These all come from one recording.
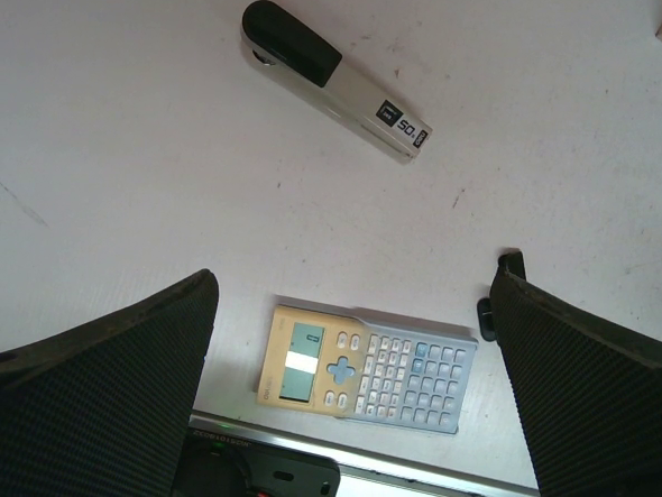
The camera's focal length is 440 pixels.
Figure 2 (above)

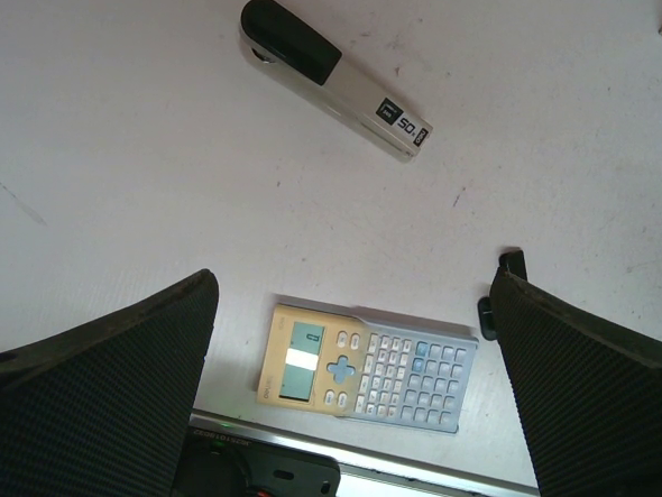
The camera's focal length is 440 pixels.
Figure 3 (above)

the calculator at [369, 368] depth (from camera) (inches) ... 13.1
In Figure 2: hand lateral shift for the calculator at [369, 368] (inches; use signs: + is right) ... 0.4
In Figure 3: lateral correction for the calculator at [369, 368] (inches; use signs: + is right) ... 0.4
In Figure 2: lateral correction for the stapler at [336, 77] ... left
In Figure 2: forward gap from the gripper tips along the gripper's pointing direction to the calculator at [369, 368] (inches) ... 2.0
